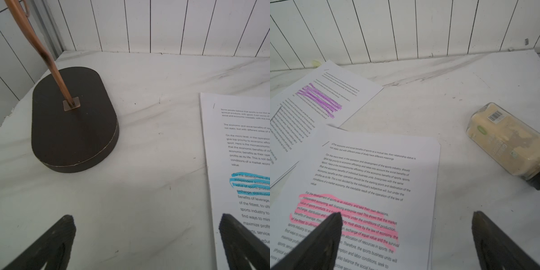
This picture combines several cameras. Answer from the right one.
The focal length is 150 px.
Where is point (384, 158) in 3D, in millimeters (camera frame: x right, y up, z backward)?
(-32, -34, -233)

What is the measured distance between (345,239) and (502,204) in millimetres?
189

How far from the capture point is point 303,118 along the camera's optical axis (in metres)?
0.308

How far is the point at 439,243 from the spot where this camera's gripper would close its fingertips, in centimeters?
10.0

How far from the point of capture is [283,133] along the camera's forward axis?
290mm

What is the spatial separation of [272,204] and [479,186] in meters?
0.286

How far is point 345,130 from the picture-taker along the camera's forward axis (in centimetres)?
27.6

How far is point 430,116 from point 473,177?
118mm

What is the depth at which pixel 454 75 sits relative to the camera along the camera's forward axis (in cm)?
32.7

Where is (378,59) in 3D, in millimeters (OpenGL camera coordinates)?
(-73, 198, -421)

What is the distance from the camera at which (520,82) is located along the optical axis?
289 mm

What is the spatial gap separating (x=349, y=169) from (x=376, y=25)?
320 millimetres

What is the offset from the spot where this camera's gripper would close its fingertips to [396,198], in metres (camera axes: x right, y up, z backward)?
(-0.012, -0.026, -0.103)

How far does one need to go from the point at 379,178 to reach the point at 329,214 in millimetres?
75

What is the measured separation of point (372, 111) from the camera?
29.7 cm

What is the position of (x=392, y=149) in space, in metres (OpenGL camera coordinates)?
(-0.020, -0.021, -0.241)

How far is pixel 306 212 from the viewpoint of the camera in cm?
20.1

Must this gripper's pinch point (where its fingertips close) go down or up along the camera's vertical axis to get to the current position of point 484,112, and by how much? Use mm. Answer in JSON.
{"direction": "up", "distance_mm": 78}

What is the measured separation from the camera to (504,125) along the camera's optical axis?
18.8 cm

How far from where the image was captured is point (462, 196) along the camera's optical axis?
0.621ft

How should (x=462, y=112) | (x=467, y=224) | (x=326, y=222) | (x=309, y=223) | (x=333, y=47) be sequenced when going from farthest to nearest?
(x=333, y=47) > (x=462, y=112) > (x=309, y=223) > (x=467, y=224) > (x=326, y=222)

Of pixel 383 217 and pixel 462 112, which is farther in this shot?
pixel 462 112

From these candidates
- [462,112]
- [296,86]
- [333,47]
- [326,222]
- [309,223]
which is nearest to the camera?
[326,222]

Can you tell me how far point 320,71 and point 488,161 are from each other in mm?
444

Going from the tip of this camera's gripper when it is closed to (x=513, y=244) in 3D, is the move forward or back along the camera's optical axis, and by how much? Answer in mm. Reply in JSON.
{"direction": "back", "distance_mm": 27}

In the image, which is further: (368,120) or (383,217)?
(368,120)

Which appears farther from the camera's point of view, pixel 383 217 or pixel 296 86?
pixel 296 86
